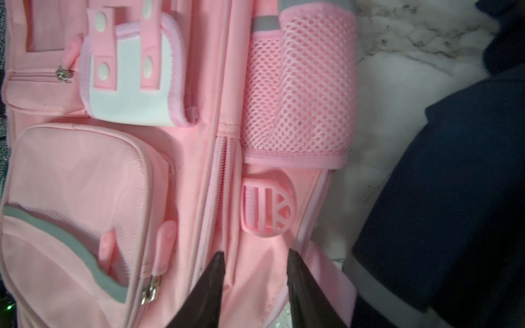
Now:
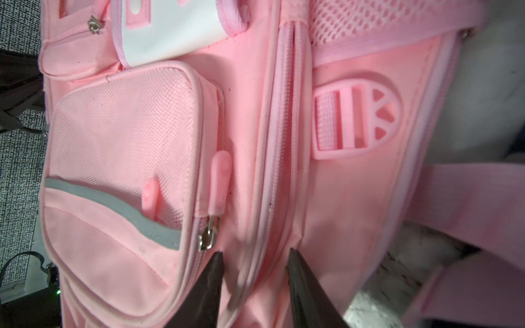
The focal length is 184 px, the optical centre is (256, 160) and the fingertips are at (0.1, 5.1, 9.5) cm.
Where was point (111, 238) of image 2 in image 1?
[69, 277]
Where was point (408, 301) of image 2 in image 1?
out of view
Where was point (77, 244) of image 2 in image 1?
[35, 277]
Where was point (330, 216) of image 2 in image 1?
[252, 273]
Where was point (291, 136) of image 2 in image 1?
[222, 218]
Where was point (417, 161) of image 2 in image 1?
[302, 249]
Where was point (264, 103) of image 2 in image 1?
[201, 192]
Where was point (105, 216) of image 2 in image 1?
[64, 254]
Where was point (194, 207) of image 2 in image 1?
[139, 270]
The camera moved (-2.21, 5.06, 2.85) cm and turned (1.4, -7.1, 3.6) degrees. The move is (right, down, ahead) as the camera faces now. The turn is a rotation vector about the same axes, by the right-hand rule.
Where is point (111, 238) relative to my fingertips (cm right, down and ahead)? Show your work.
Match in image 1: (69, 277)
Lens distortion: small
With the camera's turn undone = (69, 277) rotated by (-1.4, 7.1, -3.6) degrees = (115, 281)
Parallax in y = 281 − 238 = 43 px
Pixels from centre = 281 − 160 = 121 px
Depth = (focal length × move down − pixels from centre × move ahead) ÷ parallax = (184 × 5.06 − 121 × 2.85) ÷ 43 = (931.04 − 344.85) ÷ 43 = 586.19 ÷ 43 = 13.6 cm
Right of the camera ≈ -10.7 cm
Down from the camera ≈ 5.4 cm
Offset = (right, down, depth) − fingertips = (-10.7, 5.4, 13.6) − (0.1, 5.1, 9.5) = (-10.8, 0.3, 4.1) cm
Between the fingers? no
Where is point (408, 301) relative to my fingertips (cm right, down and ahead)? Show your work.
Match in image 1: out of view, so can't triangulate
Depth by eye ≈ 8.9 cm
Right of the camera ≈ 7.3 cm
Down from the camera ≈ 6.4 cm
Offset = (right, down, depth) − fingertips = (7.3, 6.4, 8.9) − (0.1, 5.1, 9.5) = (7.2, 1.3, -0.6) cm
Between the fingers? no
